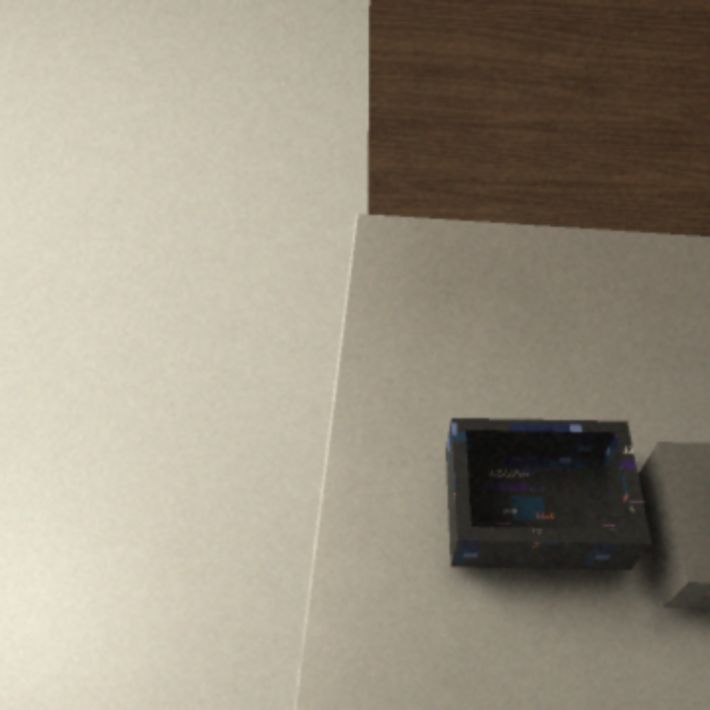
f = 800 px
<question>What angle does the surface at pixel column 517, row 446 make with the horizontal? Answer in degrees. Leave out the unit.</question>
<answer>89</answer>
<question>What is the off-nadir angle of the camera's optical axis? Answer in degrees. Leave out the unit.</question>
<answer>35</answer>
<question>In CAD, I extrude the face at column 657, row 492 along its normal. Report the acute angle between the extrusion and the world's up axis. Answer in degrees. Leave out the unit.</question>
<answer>89</answer>
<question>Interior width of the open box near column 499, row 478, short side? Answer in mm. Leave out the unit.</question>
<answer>63</answer>
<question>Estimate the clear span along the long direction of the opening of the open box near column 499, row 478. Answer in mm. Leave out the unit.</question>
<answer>92</answer>
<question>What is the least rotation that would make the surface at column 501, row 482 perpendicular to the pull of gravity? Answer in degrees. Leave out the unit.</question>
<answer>0</answer>
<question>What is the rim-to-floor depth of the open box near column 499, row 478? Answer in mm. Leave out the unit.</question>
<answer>33</answer>
